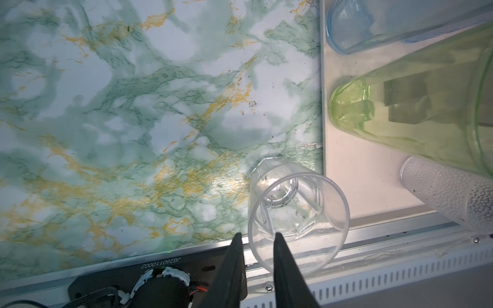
Question: If the photo were flipped vertically, which side would the green tumbler @ 418,106 be on, right or left?
Answer: right

Question: Using clock directions with 12 straight ahead, is the frosted tumbler @ 452,190 nearer 9 o'clock or 3 o'clock for someone behind the camera facing the same way?
Answer: 3 o'clock

Question: Dragging both straight at the camera, does the frosted tumbler @ 452,190 reach it after the green tumbler @ 418,106?
Answer: yes

Question: If the wrist camera were remounted upside down, on which side of the green tumbler @ 418,106 would the gripper show up in its photos, left or right?
Answer: right

Question: In the camera view, is neither 'the gripper is left of the frosted tumbler @ 452,190' nor 'the frosted tumbler @ 452,190 is right of the gripper' false?
Answer: yes

